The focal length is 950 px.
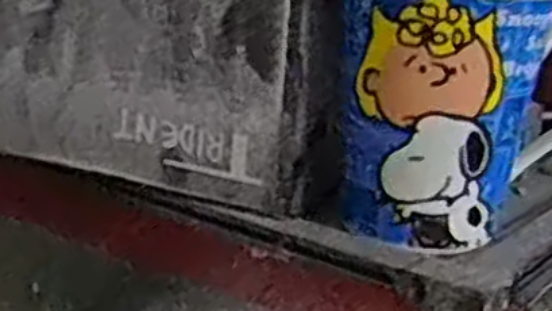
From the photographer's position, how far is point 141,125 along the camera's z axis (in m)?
0.416

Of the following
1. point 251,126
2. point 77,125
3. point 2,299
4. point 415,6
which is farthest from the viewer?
point 2,299

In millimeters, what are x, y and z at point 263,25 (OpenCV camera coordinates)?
(-5, -51, 375)

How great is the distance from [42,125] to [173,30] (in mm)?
86

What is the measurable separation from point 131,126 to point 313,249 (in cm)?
10.1

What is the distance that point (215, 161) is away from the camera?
1.319 feet

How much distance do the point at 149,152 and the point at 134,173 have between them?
1.3 cm

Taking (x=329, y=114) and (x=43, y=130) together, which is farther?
(x=43, y=130)

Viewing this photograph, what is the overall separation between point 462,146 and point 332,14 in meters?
0.070

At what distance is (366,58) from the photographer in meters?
0.356

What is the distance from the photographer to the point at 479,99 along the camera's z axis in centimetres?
34.8

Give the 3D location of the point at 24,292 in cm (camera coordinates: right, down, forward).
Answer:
(-13.9, 7.6, 54.1)

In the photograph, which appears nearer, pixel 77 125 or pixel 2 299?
pixel 77 125

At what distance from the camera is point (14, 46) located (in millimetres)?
435

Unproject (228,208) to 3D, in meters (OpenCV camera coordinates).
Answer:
(-0.020, 0.022, 0.403)

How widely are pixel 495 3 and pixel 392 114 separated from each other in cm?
5.6

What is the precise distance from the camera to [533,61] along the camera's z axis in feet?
1.177

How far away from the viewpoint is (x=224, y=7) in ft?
1.252

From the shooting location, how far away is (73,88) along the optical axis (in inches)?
16.85

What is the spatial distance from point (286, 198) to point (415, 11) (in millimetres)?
97

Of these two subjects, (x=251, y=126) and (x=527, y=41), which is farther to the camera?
(x=251, y=126)

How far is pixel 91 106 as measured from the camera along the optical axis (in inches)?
16.74

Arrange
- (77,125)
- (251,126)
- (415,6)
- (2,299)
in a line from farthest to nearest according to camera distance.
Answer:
1. (2,299)
2. (77,125)
3. (251,126)
4. (415,6)
